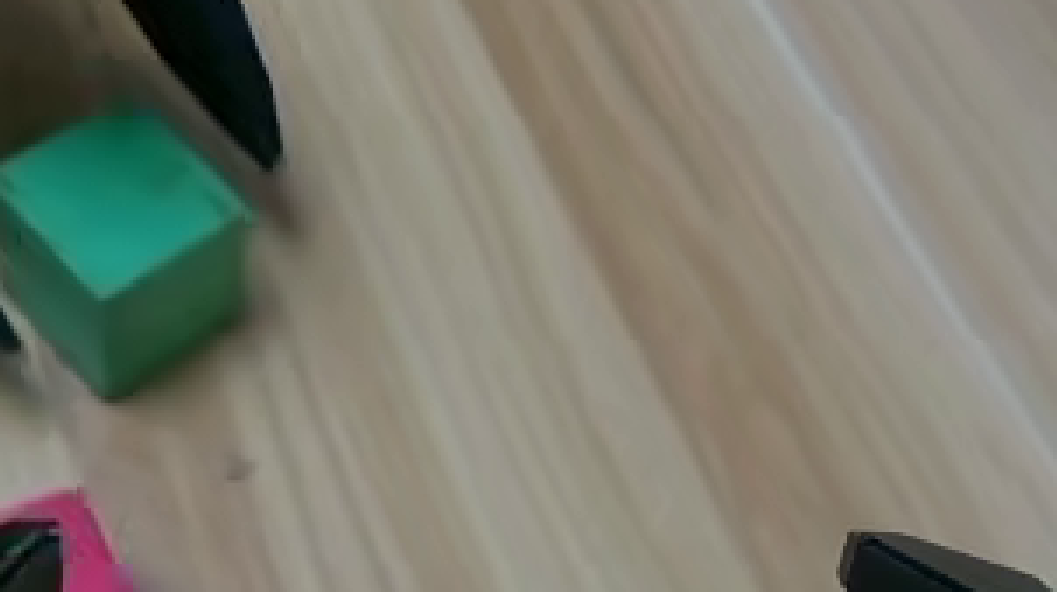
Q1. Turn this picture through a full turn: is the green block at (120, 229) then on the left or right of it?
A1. left

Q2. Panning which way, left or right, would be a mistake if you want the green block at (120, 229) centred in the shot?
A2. right

